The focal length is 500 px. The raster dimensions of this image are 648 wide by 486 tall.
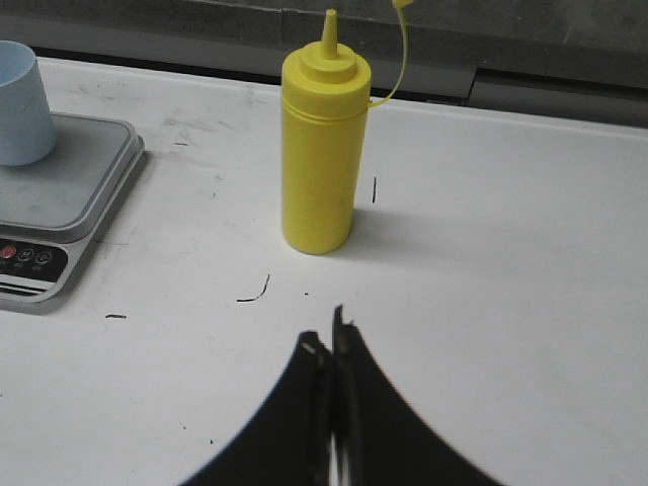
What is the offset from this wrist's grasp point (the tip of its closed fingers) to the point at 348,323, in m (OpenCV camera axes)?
(0.019, 0.041, 0.277)

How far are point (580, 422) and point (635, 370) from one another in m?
0.07

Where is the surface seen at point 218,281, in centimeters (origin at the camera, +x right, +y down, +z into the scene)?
(-8.5, 4.2, 41.2)

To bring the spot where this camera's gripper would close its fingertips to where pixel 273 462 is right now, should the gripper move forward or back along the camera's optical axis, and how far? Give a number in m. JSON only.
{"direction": "back", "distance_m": 0.051}

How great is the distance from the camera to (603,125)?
0.59 metres

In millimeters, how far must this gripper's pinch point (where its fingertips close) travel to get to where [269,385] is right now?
255

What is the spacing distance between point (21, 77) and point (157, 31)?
0.767 feet

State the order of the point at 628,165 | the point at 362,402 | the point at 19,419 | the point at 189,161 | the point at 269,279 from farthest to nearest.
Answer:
the point at 628,165 > the point at 189,161 > the point at 269,279 > the point at 19,419 > the point at 362,402

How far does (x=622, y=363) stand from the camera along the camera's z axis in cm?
38.4

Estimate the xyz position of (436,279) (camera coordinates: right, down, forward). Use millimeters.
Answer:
(99, 42, 428)

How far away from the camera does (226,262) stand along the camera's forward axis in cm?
42.6

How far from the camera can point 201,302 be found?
398 mm

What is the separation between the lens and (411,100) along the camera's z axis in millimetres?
616

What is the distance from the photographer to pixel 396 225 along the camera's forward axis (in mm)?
469

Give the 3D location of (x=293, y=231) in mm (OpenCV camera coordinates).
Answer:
(-24, 0, 428)

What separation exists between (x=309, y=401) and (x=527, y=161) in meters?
0.52

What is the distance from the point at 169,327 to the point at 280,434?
0.33 metres

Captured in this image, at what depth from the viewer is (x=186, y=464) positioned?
0.32 metres

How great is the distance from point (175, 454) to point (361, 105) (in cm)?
25.8

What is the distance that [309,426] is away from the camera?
0.244ft

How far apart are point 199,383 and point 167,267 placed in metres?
0.11

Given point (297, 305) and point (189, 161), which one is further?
point (189, 161)

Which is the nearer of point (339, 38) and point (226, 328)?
point (226, 328)

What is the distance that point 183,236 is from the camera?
1.450 ft

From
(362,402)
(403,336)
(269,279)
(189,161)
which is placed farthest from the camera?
(189,161)

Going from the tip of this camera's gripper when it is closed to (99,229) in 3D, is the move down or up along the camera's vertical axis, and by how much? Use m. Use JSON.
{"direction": "up", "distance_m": 0.034}
